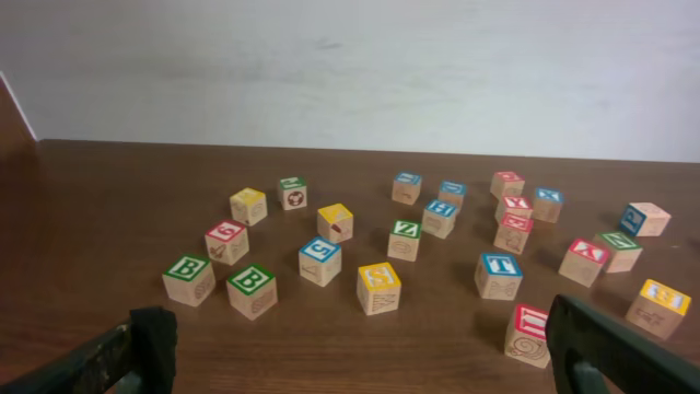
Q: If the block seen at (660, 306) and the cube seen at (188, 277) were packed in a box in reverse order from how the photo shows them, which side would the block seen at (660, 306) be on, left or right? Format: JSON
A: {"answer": "left"}
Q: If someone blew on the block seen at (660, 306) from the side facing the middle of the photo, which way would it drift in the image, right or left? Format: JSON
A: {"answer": "right"}
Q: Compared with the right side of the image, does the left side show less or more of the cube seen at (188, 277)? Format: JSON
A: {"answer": "more"}
